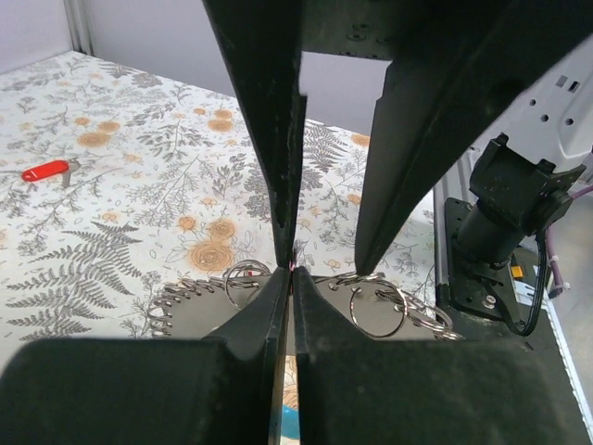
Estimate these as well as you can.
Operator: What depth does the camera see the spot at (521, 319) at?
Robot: 0.371 metres
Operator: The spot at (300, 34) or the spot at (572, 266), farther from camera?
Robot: The spot at (572, 266)
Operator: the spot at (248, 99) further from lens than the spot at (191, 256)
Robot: No
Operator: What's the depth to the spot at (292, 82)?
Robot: 0.079 metres
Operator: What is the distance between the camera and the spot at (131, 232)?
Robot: 0.374 metres
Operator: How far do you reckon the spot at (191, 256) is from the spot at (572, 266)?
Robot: 0.473 metres
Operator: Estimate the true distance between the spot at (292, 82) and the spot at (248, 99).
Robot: 0.011 metres
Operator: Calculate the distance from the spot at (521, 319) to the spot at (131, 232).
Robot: 0.416 metres
